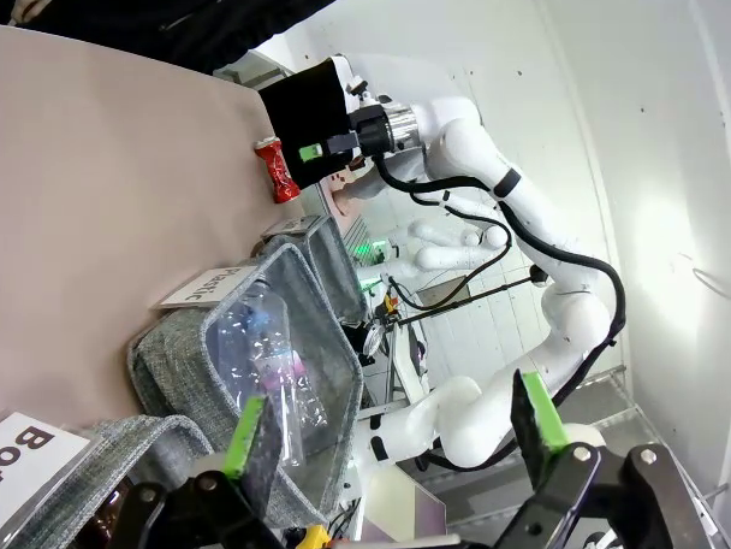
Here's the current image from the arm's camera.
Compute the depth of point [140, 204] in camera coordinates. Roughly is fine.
41cm.

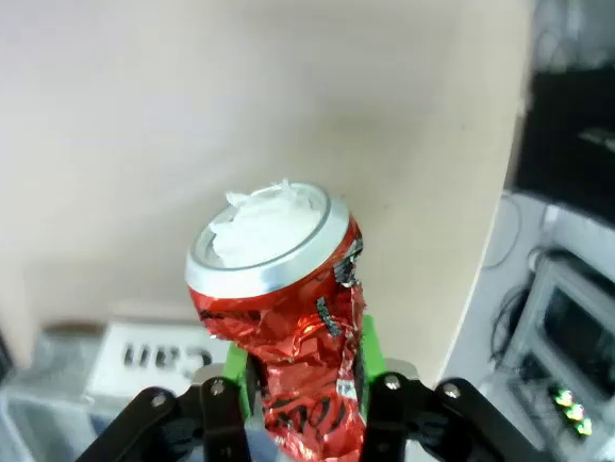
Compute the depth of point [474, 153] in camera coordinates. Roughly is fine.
27cm.

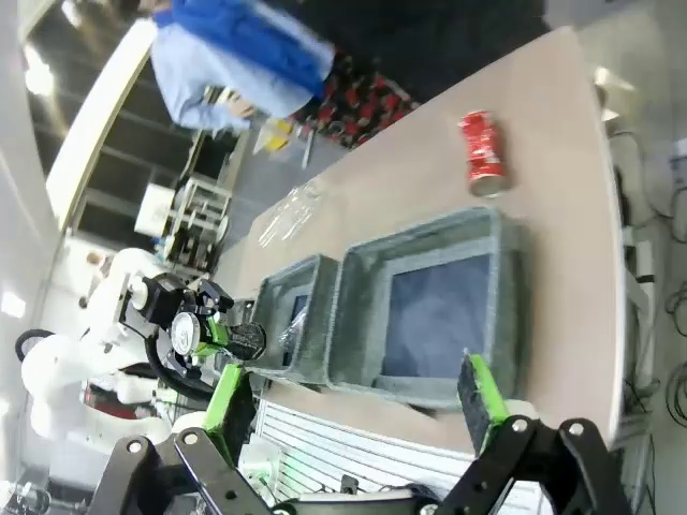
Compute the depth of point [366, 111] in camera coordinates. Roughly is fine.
137cm.

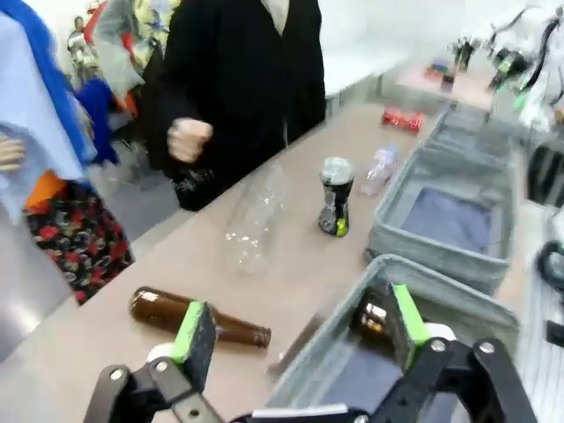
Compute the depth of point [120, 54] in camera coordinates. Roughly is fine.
97cm.

